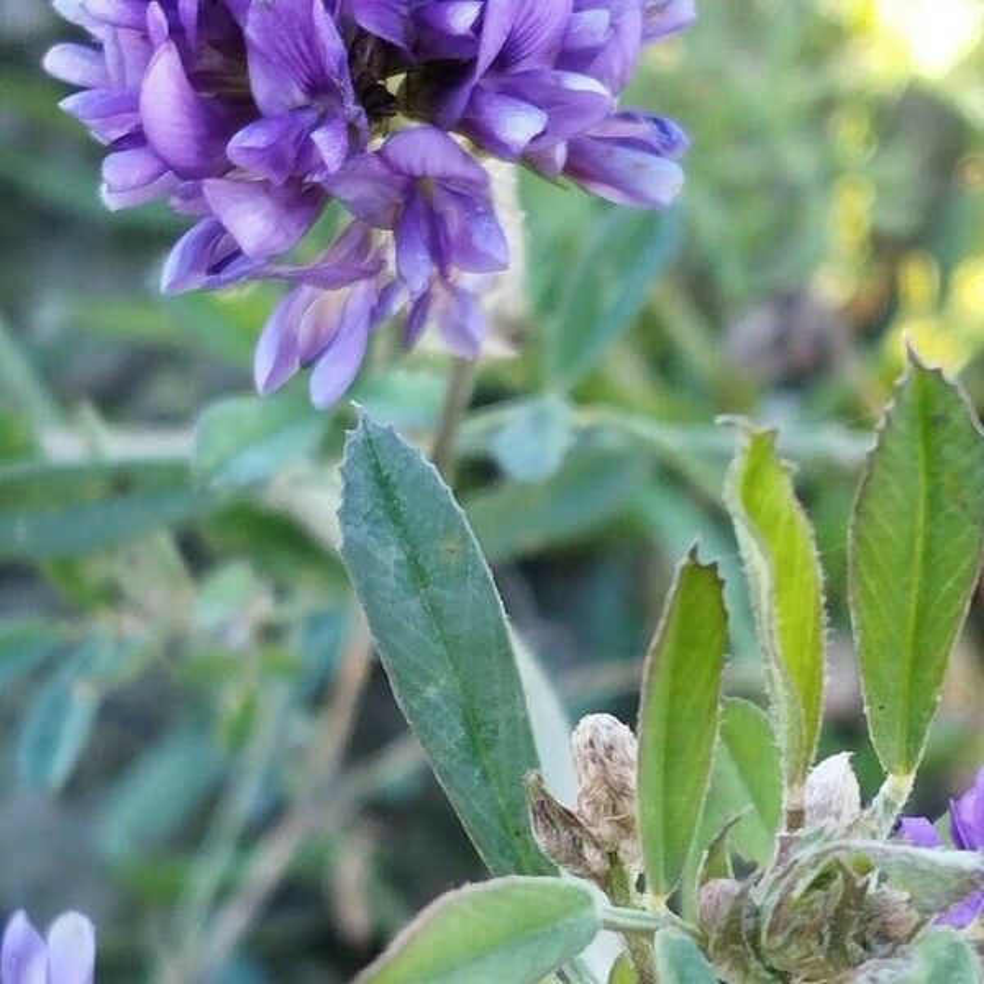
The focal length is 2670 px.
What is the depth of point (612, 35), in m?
0.119
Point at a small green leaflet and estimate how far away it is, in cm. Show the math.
Location: (441, 638)
Opposite edges: (366, 419), (523, 871)
Size in the image = sqrt((523 - 366)^2 + (871 - 419)^2) = 478 px
Physical size ≈ 2.0 cm
Distance = focal length * physical size / size in the image = 2670 * 2.0 / 478 = 11.2 cm
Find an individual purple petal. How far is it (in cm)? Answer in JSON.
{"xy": [182, 118], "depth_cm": 11.3}
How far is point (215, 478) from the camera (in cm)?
15.4
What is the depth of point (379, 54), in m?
0.118
